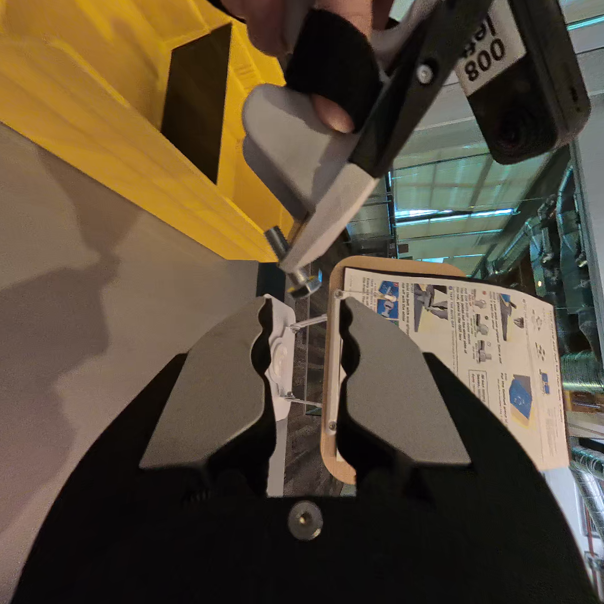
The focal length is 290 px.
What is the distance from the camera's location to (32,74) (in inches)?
5.92

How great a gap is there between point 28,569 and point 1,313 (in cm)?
20.1

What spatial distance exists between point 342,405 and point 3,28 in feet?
0.993

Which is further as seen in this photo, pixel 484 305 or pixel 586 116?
pixel 484 305

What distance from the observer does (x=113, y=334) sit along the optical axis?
25.2 centimetres

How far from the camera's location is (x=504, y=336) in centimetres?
45.9

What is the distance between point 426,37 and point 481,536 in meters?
0.143

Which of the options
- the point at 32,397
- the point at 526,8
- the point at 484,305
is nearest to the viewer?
the point at 526,8

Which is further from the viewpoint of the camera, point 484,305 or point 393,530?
point 484,305

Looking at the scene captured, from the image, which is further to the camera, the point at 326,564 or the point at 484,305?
the point at 484,305

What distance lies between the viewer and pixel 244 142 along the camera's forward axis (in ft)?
0.497

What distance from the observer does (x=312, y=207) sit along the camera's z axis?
0.417 feet

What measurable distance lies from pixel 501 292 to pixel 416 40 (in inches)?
18.80

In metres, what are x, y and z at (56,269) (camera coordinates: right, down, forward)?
(-0.175, -0.022, 0.215)

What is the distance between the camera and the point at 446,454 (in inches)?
2.45

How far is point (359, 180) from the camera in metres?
0.120

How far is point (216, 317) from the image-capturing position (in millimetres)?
389

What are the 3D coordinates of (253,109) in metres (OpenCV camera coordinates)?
(-0.019, -0.074, 0.118)

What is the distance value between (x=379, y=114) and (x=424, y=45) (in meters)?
0.023

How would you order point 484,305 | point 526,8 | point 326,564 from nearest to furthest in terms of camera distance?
point 326,564, point 526,8, point 484,305

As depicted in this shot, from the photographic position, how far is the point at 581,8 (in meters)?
2.347

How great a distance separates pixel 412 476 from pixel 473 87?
0.202m

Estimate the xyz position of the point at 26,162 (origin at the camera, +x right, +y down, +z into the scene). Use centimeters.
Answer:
(-18.2, -9.1, 20.5)
